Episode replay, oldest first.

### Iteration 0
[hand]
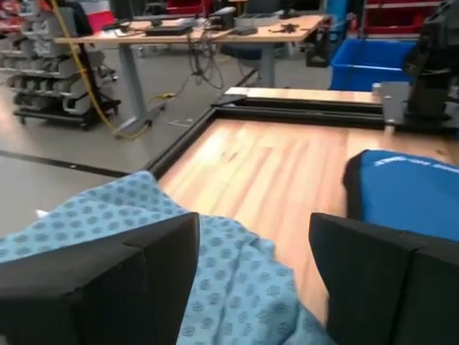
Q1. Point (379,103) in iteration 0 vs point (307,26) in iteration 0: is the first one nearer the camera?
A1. yes

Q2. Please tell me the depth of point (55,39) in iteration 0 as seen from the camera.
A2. 7.4 feet


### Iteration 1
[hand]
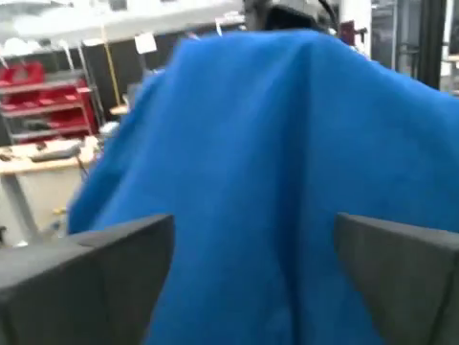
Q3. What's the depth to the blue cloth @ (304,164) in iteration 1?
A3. 0.4 feet

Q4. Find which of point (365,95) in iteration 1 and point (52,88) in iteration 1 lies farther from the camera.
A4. point (52,88) in iteration 1


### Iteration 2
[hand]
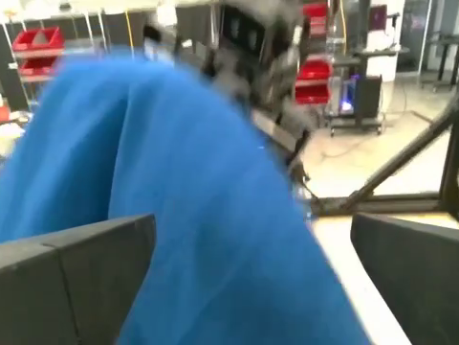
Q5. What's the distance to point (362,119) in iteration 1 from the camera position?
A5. 0.4 feet

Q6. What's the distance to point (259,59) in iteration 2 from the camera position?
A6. 0.8 feet

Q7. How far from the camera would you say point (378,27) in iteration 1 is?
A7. 12.7 feet

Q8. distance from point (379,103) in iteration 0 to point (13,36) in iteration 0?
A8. 10.1 feet

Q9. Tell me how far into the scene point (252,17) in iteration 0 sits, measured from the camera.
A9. 6.7 feet

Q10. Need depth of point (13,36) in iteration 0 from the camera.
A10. 8.4 feet

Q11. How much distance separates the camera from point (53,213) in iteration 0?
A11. 1.0 feet

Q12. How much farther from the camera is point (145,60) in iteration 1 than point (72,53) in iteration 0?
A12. 6.7 feet

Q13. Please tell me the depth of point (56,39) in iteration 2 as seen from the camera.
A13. 13.0 feet

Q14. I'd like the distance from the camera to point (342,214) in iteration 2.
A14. 2.3 feet

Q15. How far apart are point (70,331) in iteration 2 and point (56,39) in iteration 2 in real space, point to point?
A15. 15.8 feet

